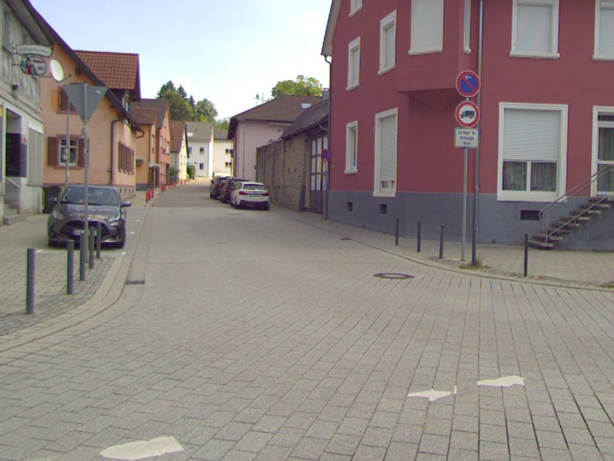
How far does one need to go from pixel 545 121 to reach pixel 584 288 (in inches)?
383

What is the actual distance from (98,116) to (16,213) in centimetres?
1361

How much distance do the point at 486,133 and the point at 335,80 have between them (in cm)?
1000

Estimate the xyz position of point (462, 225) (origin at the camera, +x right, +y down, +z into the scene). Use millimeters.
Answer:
(4665, -144, 18674)

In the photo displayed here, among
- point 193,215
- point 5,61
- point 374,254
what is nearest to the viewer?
point 374,254

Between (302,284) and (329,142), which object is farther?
(329,142)

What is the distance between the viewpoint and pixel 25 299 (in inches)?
300

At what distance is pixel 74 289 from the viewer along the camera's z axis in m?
9.04

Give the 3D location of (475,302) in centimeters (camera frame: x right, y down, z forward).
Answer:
(237, 98, 884)

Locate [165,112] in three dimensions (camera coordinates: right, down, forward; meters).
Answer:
(-17.94, -14.35, 79.69)

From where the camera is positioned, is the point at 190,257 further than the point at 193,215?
No

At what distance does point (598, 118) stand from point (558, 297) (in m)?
11.6

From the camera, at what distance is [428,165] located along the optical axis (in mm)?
19274

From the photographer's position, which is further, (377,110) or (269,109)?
(269,109)

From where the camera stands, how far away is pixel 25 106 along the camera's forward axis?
2363 cm

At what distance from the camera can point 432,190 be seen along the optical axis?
19.2 meters

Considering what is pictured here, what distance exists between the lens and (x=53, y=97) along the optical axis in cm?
3341

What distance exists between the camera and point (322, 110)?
28711 millimetres

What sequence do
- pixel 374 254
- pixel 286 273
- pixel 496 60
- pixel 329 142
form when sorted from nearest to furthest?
pixel 286 273 < pixel 374 254 < pixel 496 60 < pixel 329 142

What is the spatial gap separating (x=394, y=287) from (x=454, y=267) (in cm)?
349

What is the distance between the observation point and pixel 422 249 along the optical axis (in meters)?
16.0

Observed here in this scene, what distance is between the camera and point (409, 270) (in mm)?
12332

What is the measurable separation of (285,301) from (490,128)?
1216 centimetres
